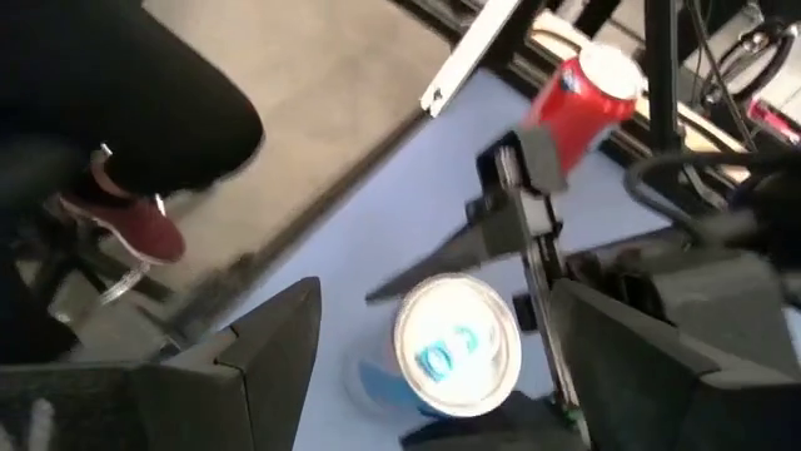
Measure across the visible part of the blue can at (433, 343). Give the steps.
Real size ≈ 5.0 cm
Edge pixels: (433, 278), (433, 415)
Size in the image = 415 - 278 = 137 px
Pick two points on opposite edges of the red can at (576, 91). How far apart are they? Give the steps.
Real size ≈ 6.3 cm
Edge pixels: (557, 69), (612, 131)
Size in the image = √((612 - 557)² + (131 - 69)²) = 83 px
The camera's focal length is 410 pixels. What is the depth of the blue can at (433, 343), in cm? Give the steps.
Distance from the camera = focal length × real size / size in the image = 410 × 5.0 / 137 = 15.0 cm
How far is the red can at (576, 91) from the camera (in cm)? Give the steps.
Distance from the camera = focal length × real size / size in the image = 410 × 6.3 / 83 = 31.1 cm
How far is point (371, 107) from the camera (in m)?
1.428
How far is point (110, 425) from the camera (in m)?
0.037
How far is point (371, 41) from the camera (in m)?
1.593
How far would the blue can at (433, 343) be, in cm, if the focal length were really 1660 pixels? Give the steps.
Distance from the camera = focal length × real size / size in the image = 1660 × 5.0 / 137 = 60.6 cm
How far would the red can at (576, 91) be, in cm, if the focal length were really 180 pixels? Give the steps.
Distance from the camera = focal length × real size / size in the image = 180 × 6.3 / 83 = 13.7 cm
